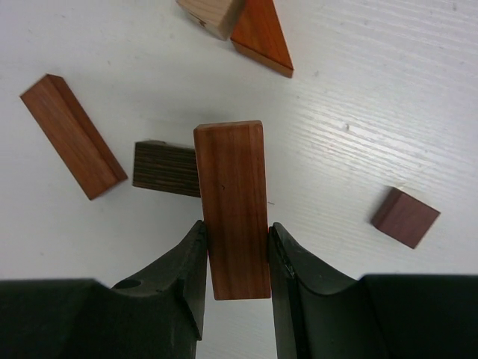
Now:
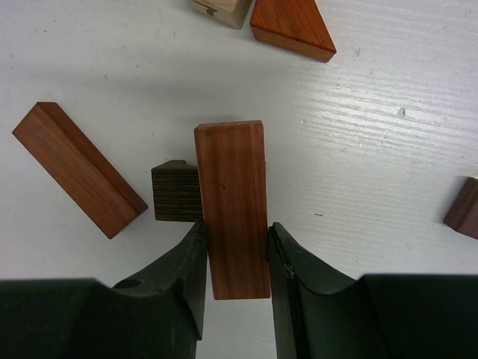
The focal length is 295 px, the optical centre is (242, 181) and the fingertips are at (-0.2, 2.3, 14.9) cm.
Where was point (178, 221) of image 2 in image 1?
[151, 189]
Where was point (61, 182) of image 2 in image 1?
[55, 144]
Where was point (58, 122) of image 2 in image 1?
[62, 94]
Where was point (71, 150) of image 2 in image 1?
[69, 118]
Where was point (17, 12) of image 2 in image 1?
out of view
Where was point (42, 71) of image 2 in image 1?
[55, 49]
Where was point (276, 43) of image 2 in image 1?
[251, 56]
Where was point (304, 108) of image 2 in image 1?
[269, 113]
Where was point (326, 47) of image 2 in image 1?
[285, 64]
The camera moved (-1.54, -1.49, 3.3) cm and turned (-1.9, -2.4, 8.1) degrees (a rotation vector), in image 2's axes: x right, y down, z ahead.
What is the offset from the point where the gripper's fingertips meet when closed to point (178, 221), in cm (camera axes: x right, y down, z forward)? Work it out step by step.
In image 1: (151, 189)
Lens distortion: small
Without the rotation = (151, 189) rotated by (1.9, 2.4, -8.1) degrees = (166, 191)
Disparity in y = 191 - 221 = -30 px
Pixels from centre = 191 - 181 = 10 px
Depth = (focal length * move down - pixels from centre * move ahead) / disparity = (295 * (-1.49) - 10 * 3.3) / (-30) = (-439.55 - 33) / (-30) = -472.55 / (-30) = 15.8 cm
Right of the camera = (x - centre x) * depth / focal length = (178 - 242) * 15.8 / 295 = -3.4 cm
Down from the camera = (y - centre y) * depth / focal length = (221 - 181) * 15.8 / 295 = 2.1 cm
From the fingertips = (right, down, depth) - fingertips = (-3.4, 2.1, 15.8) - (-0.2, 2.3, 14.9) = (-3.2, -0.2, 0.9) cm
Would closing now pinch that exact spot? maybe
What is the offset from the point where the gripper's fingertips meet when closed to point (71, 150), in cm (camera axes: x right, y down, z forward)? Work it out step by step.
In image 1: (69, 118)
Lens distortion: small
Without the rotation = (69, 118) rotated by (1.9, 2.4, -8.1) degrees = (77, 133)
Disparity in y = 133 - 150 = -17 px
Pixels from centre = 133 - 181 = -48 px
Depth = (focal length * move down - pixels from centre * move ahead) / disparity = (295 * (-1.49) - (-48) * 3.3) / (-17) = (-439.55 - (-158.4)) / (-17) = -281.15 / (-17) = 16.5 cm
Right of the camera: about -9.7 cm
Down from the camera: about -1.8 cm
From the fingertips = (right, down, depth) - fingertips = (-9.7, -1.8, 16.5) - (-0.2, 2.3, 14.9) = (-9.5, -4.1, 1.6) cm
Would closing now pinch that exact spot? no
